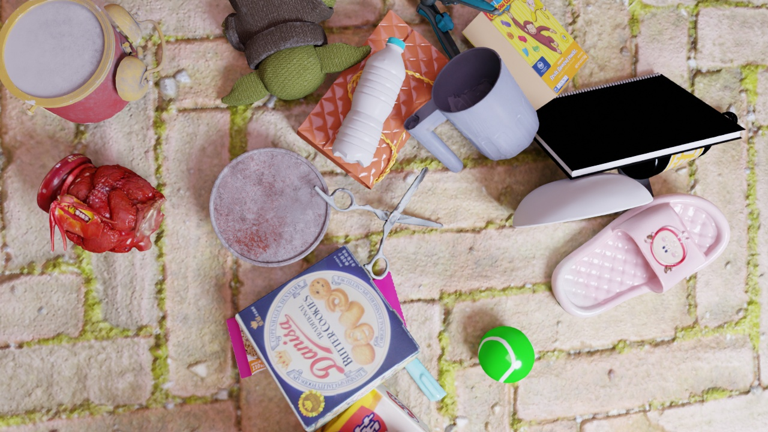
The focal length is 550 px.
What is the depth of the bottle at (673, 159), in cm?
68.0
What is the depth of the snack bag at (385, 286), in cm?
63.3
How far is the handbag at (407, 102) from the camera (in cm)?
63.1
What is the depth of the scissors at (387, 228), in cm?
62.7
